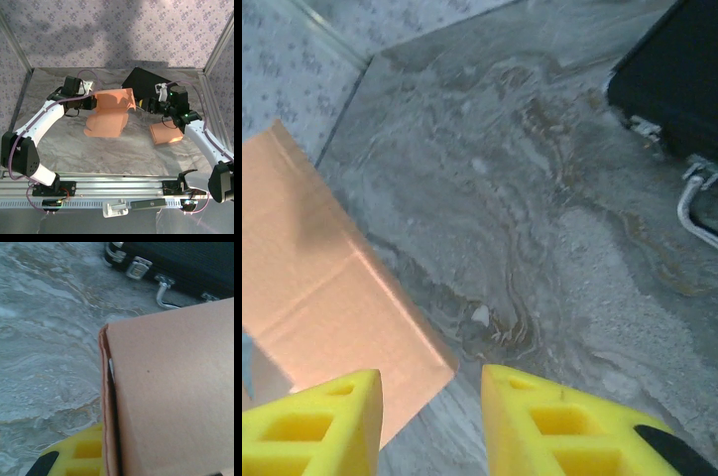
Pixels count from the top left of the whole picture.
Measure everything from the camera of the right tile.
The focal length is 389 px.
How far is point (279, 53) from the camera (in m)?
0.74
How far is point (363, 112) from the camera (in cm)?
73.8
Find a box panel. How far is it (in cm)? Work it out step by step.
Pixel: (297, 297)
Endpoints: (250, 335), (370, 247)
Span in the image = sqrt((370 - 250)**2 + (335 - 247)**2) = 149 px
Physical span ~ 4.3 cm
Distance from the camera = focal length * physical span / span in the image = 389 * 4.3 / 149 = 11.2 cm
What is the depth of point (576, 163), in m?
0.36
